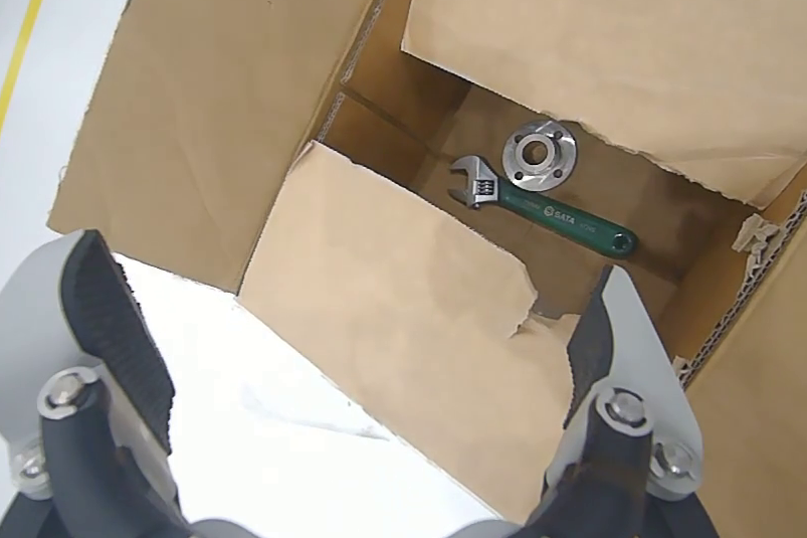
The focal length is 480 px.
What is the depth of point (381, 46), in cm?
30.8
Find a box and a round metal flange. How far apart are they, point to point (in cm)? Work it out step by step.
Box: at (792, 104), depth ≈ 19.5 cm
Round metal flange: at (538, 159), depth ≈ 38.3 cm
Gap across the image ≈ 4.2 cm
Depth gap = 38.3 - 19.5 = 18.8 cm
Distance = √(gap across the image² + depth gap²) = √(4.2² + 18.8²) = 19.3 cm
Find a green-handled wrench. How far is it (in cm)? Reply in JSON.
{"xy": [587, 229], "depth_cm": 35.8}
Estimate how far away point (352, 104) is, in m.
0.316
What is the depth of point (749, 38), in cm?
20.4
